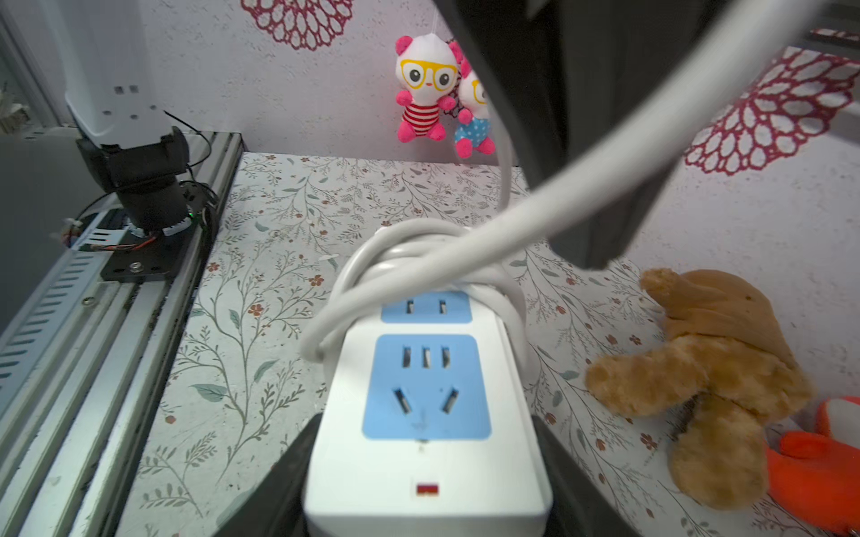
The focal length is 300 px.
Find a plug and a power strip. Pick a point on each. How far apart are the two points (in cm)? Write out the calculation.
Plug: pixel (410, 415), depth ≈ 7.6 cm
Power strip: pixel (428, 463), depth ≈ 6.8 cm
Difference across the image ≈ 0.8 cm
Depth difference = 7.6 - 6.8 = 0.8 cm
Straight-line distance = sqrt(difference across the image^2 + depth difference^2) = sqrt(0.8^2 + 0.8^2) = 1.1 cm
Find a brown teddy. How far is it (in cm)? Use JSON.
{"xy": [724, 359], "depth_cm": 31.3}
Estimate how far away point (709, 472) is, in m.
0.282
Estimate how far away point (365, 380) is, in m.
0.083
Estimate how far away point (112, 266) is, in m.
0.353
